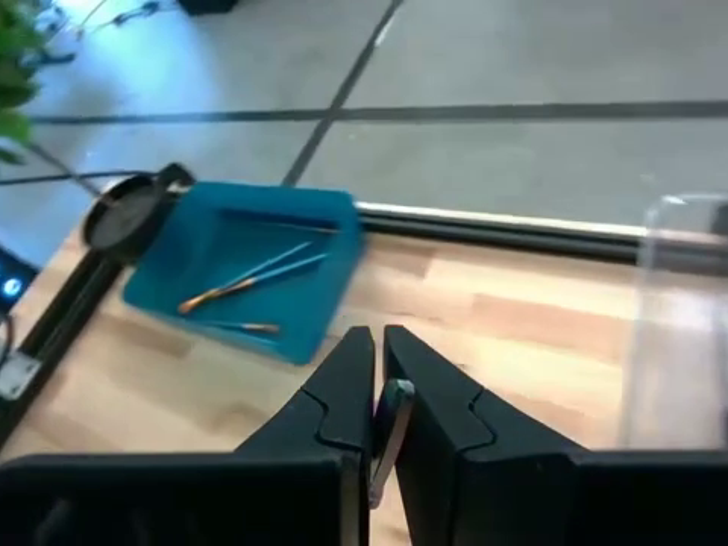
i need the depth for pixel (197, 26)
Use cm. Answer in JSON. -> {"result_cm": 328.2}
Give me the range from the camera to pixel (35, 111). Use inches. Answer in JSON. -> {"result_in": 140.0}
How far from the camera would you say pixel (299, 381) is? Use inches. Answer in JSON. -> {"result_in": 19.6}
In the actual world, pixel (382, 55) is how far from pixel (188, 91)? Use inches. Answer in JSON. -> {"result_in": 48.4}
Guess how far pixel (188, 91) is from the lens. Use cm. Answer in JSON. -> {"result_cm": 281.6}
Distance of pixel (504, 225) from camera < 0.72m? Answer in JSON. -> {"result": true}
